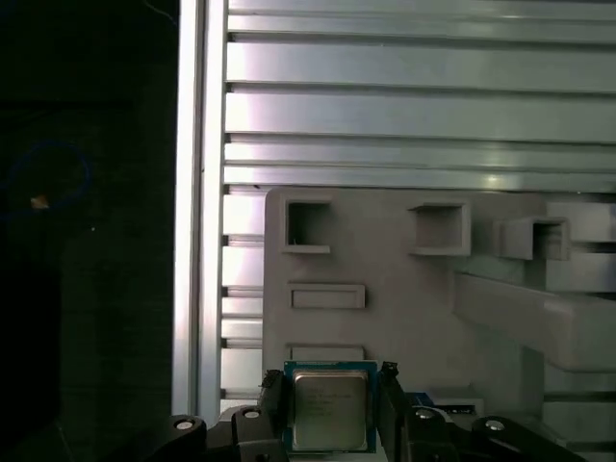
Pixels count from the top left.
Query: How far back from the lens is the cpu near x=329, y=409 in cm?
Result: 14.7
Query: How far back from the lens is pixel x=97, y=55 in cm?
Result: 114.9
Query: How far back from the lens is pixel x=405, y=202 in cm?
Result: 29.1
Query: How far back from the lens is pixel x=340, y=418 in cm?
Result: 14.7
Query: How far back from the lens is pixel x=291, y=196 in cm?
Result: 25.3
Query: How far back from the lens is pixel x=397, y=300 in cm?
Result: 29.1
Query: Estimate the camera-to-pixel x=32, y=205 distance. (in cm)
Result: 114.7
